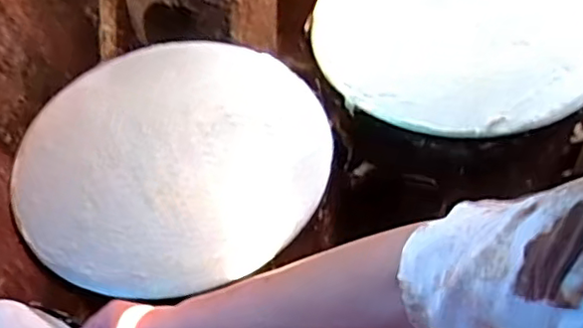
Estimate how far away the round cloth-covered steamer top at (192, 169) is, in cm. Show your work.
Edges: (12, 169), (331, 169)
Actual size ≈ 38.1 cm
Size in pixels = 331 - 12 = 319 px
Focal length ≈ 620 px
Distance = focal length × actual size / size in pixels = 620 × 38.1 / 319 = 74.1 cm
